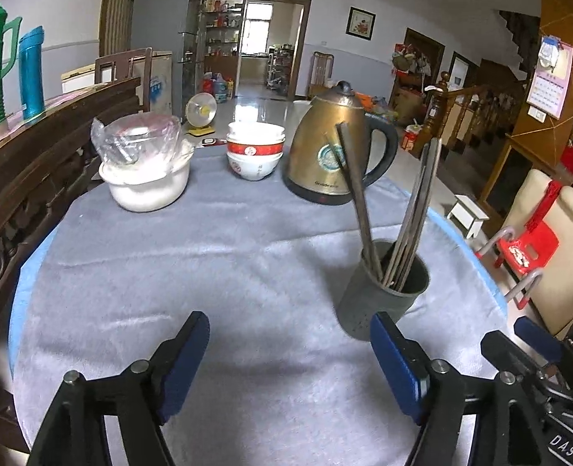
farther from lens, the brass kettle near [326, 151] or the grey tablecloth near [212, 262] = brass kettle
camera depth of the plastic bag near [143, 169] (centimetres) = 34.5
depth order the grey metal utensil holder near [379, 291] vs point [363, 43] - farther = point [363, 43]
